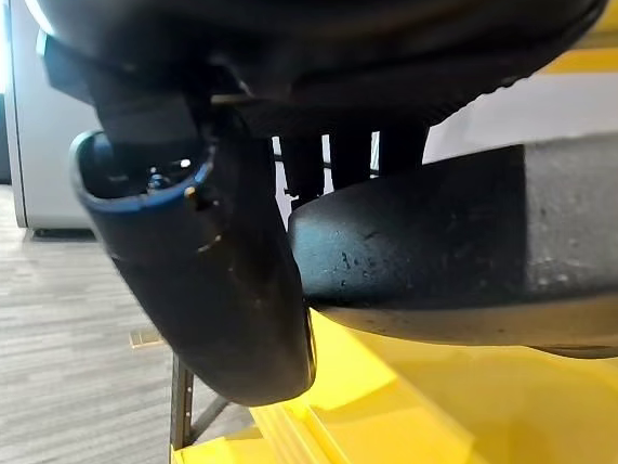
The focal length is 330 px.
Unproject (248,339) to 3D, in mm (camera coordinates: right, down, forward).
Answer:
(-13, 23, 71)

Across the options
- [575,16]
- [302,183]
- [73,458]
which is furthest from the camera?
[73,458]

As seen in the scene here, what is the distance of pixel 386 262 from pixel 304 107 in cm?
3.5

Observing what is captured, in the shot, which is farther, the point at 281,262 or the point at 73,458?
the point at 73,458

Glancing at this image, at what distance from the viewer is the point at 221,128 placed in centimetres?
5.5

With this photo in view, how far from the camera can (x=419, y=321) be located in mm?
67

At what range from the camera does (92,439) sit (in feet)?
2.75

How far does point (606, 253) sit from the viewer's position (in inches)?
1.83

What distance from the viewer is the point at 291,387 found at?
0.285ft

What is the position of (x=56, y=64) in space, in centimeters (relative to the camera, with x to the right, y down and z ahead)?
(-3.6, -2.4, 4.9)

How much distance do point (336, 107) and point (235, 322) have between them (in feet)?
0.15

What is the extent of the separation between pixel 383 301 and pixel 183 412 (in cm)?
60.0

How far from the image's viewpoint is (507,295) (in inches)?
2.05

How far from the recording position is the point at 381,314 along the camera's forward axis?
0.07m

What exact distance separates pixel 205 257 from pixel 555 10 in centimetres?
6.4

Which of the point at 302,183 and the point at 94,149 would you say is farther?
the point at 302,183

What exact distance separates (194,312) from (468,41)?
0.07 m

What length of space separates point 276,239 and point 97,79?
0.04 metres

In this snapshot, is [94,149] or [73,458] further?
[73,458]

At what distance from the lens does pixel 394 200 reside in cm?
7.0

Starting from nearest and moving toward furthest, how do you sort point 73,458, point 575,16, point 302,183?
point 575,16 < point 302,183 < point 73,458

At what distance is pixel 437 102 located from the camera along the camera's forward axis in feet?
0.21

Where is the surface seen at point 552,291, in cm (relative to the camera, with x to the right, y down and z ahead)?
(3.7, 0.9, 4.9)
